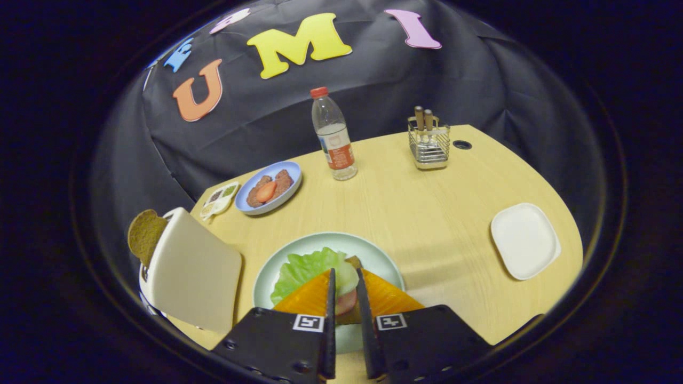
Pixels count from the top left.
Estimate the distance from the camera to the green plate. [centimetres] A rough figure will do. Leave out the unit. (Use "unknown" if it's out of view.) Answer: 22
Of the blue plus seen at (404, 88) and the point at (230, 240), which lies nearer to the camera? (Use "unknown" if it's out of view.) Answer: unknown
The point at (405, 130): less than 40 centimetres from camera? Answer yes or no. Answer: no
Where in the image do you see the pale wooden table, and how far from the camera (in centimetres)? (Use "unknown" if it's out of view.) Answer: (427, 213), 27 centimetres
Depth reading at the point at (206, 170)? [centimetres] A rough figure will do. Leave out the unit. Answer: 64
